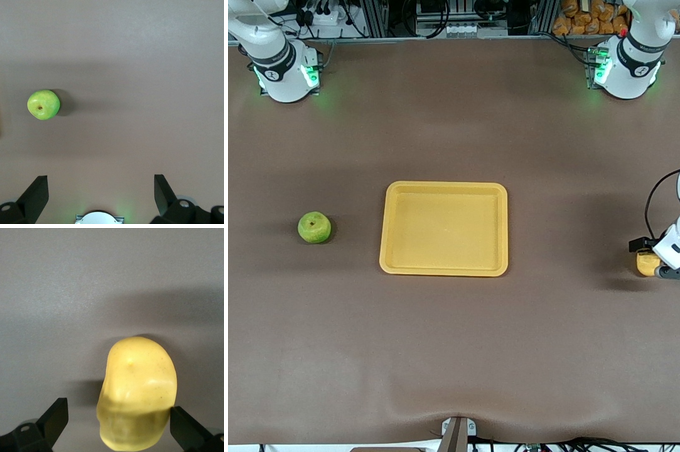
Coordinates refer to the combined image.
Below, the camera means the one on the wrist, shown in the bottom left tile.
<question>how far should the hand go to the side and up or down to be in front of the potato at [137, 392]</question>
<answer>14 mm right, 28 mm up.</answer>
